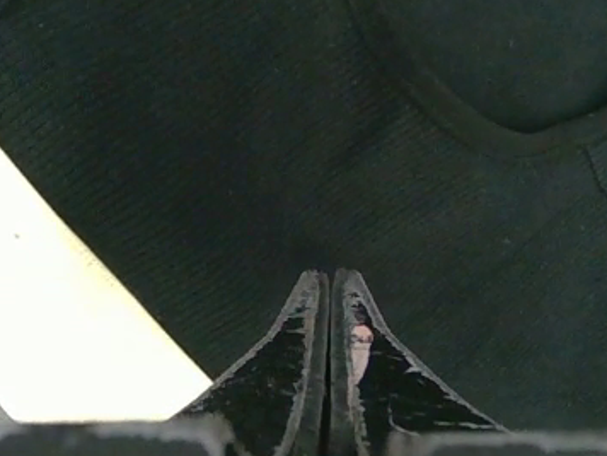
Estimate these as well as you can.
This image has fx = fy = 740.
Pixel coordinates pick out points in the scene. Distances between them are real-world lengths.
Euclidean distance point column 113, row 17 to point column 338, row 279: 72 mm
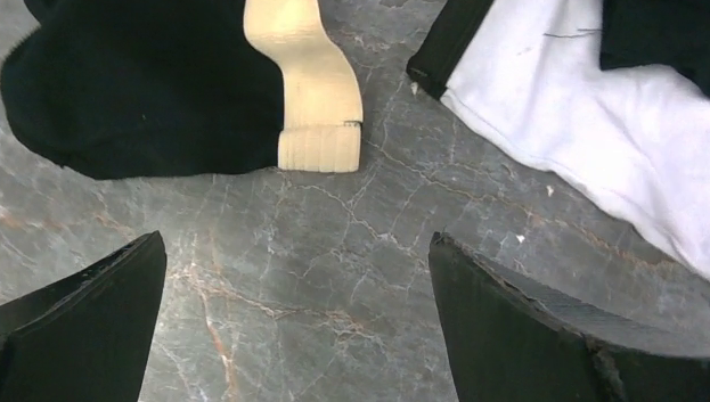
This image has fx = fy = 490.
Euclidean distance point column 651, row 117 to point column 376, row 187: 117 mm
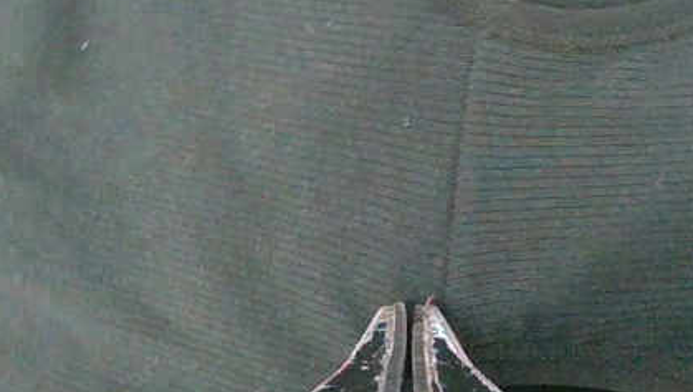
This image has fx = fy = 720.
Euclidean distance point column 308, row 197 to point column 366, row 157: 15 mm
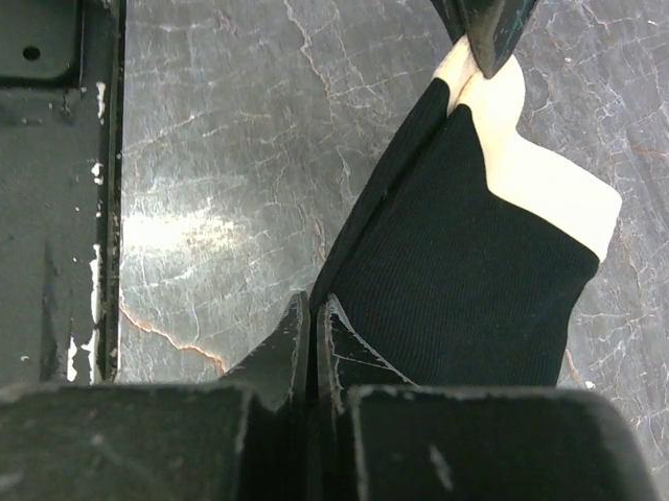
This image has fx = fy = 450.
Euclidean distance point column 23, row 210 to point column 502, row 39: 186 mm
